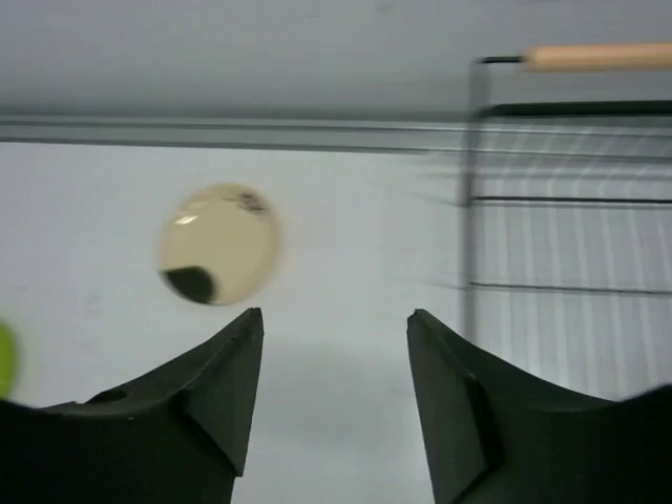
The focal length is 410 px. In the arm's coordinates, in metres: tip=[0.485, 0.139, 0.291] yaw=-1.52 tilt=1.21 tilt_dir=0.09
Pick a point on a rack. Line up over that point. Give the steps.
Rack: at (469, 189)
Going straight down, the gripper lands at: (368, 376)
Offset right in the picture ≈ 0.124 m
Offset up in the picture ≈ 0.207 m
Picture right, in the arm's axes = (cos(yaw), sin(yaw)) = (cos(-1.52), sin(-1.52)) = (0.051, -0.999)
Picture up, in the arm's axes = (-sin(yaw), cos(yaw)) = (0.999, 0.051)
Move = offset right × picture right + offset up × picture up = 0.124 × (0.051, -0.999) + 0.207 × (0.999, 0.051) = (0.213, -0.113) m
Goal = tip + move = (0.485, 0.139) + (0.213, -0.113) = (0.698, 0.026) m
Length of the move = √(0.213² + (-0.113)²) = 0.241 m
Lined up before moving (within 0.02 m)? 0.241 ≥ 0.02, so no
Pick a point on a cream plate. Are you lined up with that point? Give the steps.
Cream plate: at (218, 244)
Going straight down, the gripper lands at: (368, 376)
Offset right in the picture ≈ -0.173 m
Offset up in the picture ≈ 0.153 m
Picture right, in the arm's axes = (cos(yaw), sin(yaw)) = (cos(-1.52), sin(-1.52)) = (0.051, -0.999)
Picture up, in the arm's axes = (-sin(yaw), cos(yaw)) = (0.999, 0.051)
Move = offset right × picture right + offset up × picture up = -0.173 × (0.051, -0.999) + 0.153 × (0.999, 0.051) = (0.144, 0.181) m
Goal = tip + move = (0.485, 0.139) + (0.144, 0.181) = (0.629, 0.320) m
Length of the move = √(0.144² + 0.181²) = 0.231 m
Lined up (within 0.02 m)? 0.231 ≥ 0.02, so no
